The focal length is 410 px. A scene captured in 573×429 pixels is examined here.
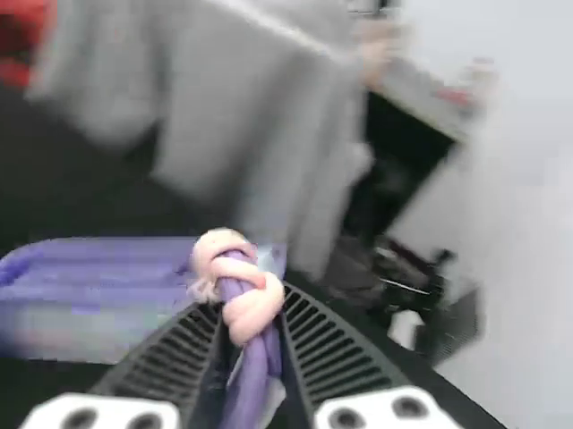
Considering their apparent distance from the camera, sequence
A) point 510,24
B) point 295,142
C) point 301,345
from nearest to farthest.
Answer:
1. point 301,345
2. point 295,142
3. point 510,24

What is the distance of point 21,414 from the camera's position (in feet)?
1.068

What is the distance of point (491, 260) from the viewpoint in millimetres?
1311

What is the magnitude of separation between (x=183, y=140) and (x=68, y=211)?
0.245 meters

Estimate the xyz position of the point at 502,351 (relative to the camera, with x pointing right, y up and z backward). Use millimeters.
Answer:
(563, -359, -1031)

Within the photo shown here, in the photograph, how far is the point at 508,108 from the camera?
1477mm

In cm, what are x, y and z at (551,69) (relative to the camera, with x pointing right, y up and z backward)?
(92.6, 48.4, -138.8)

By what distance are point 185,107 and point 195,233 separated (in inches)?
9.12

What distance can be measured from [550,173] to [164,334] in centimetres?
145.7

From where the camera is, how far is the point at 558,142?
4.267 ft

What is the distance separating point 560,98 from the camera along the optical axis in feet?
4.420

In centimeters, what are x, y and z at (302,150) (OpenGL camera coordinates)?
(3.5, 9.7, -65.7)

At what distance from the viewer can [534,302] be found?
3.368ft

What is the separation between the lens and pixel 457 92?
158.9 centimetres

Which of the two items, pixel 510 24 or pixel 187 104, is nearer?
pixel 187 104

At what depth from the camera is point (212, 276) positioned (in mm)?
119

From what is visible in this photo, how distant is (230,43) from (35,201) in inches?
13.66

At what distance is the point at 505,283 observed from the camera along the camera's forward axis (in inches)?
46.49

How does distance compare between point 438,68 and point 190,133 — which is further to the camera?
point 438,68

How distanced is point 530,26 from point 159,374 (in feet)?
5.581

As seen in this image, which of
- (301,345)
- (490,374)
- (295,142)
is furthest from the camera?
(490,374)

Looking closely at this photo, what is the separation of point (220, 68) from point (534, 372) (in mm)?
912

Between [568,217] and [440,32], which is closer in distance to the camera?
[568,217]
